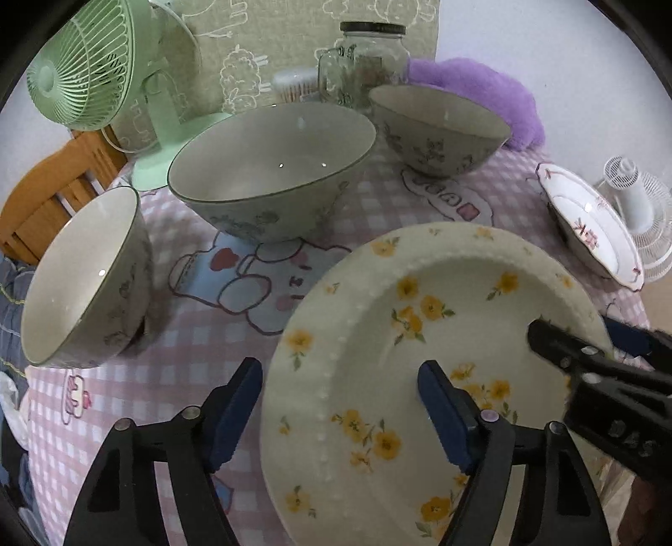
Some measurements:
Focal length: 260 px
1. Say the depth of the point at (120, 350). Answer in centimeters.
10.8
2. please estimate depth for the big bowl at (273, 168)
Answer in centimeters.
17.1
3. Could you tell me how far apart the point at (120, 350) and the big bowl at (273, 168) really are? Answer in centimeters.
16.2
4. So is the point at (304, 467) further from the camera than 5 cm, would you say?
yes
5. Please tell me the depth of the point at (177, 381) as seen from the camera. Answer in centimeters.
12.5
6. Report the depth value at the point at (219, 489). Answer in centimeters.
9.5
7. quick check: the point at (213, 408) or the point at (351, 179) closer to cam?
point at (213, 408)
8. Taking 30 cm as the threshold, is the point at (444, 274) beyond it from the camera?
no
